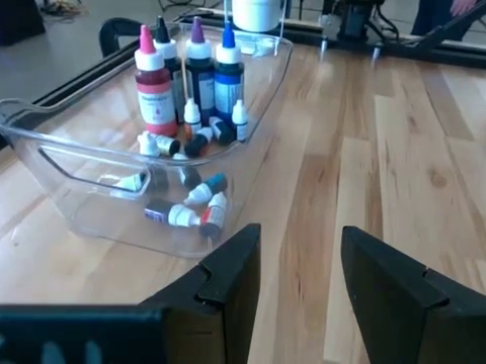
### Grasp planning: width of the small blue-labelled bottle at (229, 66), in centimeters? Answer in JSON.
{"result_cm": 3}

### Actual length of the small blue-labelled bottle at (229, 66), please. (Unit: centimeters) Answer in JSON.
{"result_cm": 11}

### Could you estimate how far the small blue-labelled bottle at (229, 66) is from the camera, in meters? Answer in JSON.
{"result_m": 0.36}

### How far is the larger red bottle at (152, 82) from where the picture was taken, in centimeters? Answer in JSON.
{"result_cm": 34}

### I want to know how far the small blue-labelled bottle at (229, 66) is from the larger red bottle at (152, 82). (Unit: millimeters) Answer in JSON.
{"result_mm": 83}

